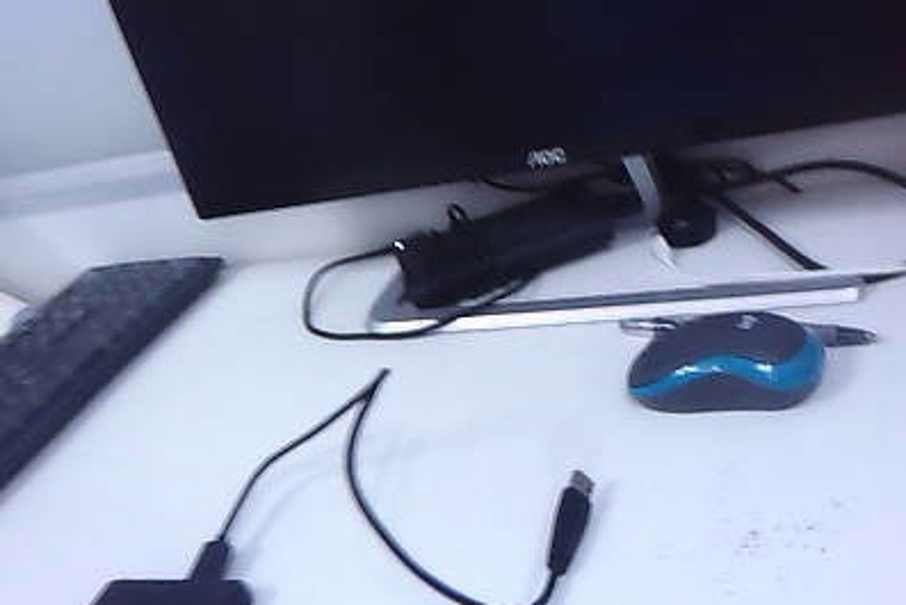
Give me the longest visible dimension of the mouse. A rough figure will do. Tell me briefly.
Based on the photo, the length of the mouse is estimated at 9 cm.

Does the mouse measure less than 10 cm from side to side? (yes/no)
yes

